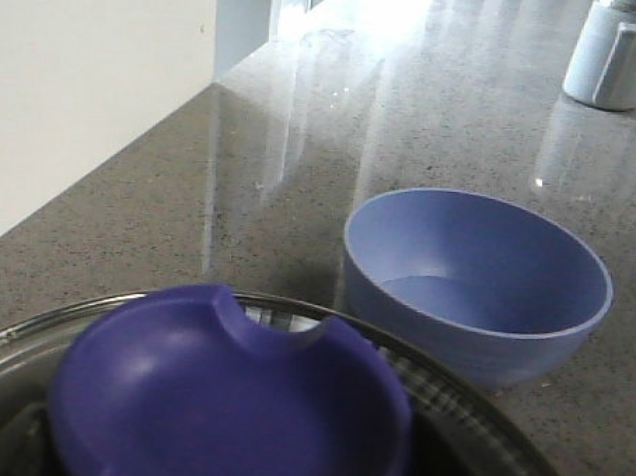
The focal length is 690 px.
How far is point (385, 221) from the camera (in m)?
0.45
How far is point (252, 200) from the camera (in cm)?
55.0
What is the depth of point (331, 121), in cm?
69.2
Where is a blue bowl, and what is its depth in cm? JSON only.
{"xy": [468, 275], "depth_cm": 46.5}
